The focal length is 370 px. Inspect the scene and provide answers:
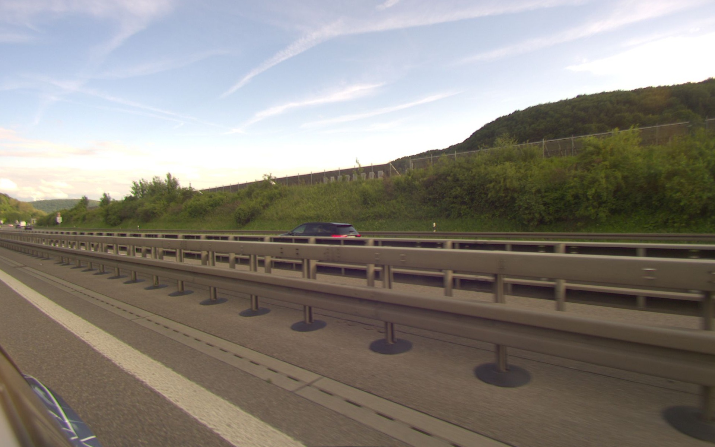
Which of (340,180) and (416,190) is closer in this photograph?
(416,190)

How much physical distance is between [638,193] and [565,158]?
7817mm

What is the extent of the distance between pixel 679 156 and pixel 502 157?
10375 millimetres

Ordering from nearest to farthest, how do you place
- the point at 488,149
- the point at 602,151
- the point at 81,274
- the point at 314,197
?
the point at 81,274 → the point at 602,151 → the point at 488,149 → the point at 314,197

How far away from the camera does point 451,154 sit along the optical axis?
34.9 m

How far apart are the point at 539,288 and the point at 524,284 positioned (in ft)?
0.55

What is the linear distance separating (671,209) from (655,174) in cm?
196

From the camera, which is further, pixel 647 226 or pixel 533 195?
pixel 533 195

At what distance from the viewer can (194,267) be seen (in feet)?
41.0

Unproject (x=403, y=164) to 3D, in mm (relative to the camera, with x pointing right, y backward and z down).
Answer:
(5381, -38896, -5923)

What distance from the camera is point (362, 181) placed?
1634 inches

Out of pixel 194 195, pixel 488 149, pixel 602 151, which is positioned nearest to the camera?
pixel 602 151

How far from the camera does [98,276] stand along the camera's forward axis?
10.9m

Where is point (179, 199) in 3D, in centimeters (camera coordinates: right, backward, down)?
(-3234, -6956, -424)

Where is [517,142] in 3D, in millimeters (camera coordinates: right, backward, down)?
(13503, -30403, -6380)

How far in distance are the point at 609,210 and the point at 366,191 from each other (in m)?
19.6

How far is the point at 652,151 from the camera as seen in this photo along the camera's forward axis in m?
22.7

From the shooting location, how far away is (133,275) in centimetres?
1068

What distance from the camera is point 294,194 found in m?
48.6

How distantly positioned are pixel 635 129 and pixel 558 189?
21.7 ft

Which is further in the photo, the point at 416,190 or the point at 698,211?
the point at 416,190

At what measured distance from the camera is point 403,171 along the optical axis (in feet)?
127

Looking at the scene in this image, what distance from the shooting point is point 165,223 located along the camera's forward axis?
6529 centimetres
